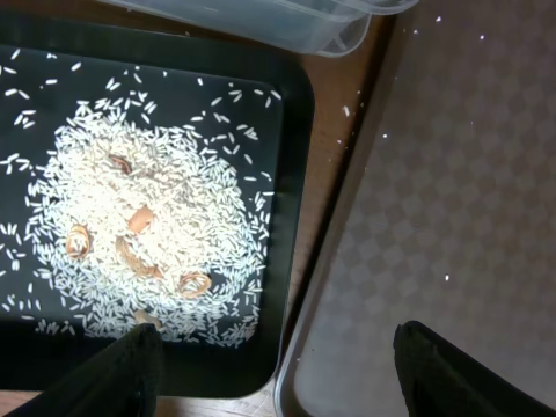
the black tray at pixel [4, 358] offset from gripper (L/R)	0.16 m to the left
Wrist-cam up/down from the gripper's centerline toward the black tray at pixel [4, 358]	down
